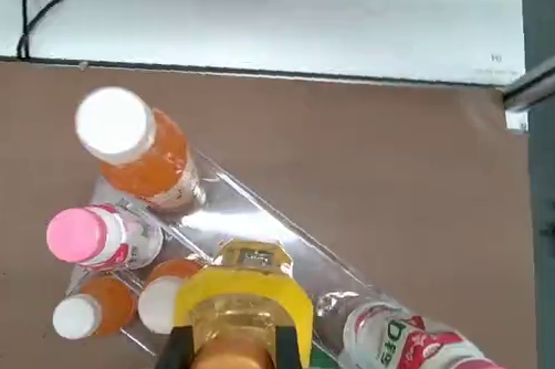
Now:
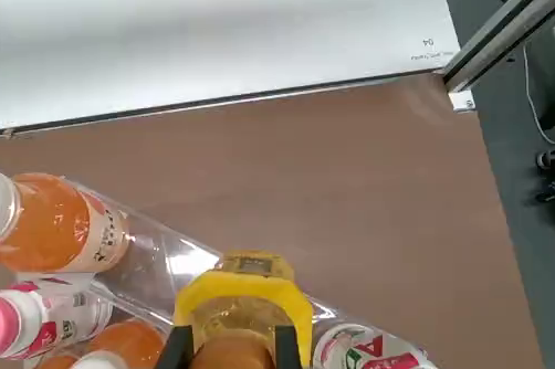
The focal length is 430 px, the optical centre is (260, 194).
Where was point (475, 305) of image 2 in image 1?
[486, 314]
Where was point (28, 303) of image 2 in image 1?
[113, 222]
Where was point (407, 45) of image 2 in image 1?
[475, 57]
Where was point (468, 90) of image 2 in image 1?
[524, 112]
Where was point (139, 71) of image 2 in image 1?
[216, 30]
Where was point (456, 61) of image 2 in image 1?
[517, 83]
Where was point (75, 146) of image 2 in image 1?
[143, 90]
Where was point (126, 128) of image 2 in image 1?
[194, 83]
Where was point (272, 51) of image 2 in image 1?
[345, 36]
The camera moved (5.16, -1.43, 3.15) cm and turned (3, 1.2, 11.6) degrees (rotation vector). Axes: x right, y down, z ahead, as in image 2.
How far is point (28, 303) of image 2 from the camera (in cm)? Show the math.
Same point in image 1: (113, 222)
Lens distortion: small
Corrected for the turn = (113, 222) rotated by (-3, -1.2, -11.6) degrees = (113, 275)
Parallax in x = 113 - 28 = 85 px
Pixels from centre = 113 - 260 = -147 px
Depth = (focal length * move right - pixels from centre * move ahead) / parallax = (430 * 5.16 - (-147) * 3.15) / 85 = (2218.8 - (-463.05)) / 85 = 2681.85 / 85 = 31.6 cm
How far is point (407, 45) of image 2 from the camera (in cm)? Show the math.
Same point in image 1: (475, 57)
Lens distortion: small
Corrected for the turn = (475, 57) rotated by (-3, -1.2, -11.6) degrees = (432, 44)
Parallax in x = 432 - 407 = 25 px
Pixels from centre = 432 - 260 = 172 px
Depth = (focal length * move right - pixels from centre * move ahead) / parallax = (430 * 5.16 - 172 * 3.15) / 25 = (2218.8 - 541.8) / 25 = 1677 / 25 = 67.1 cm
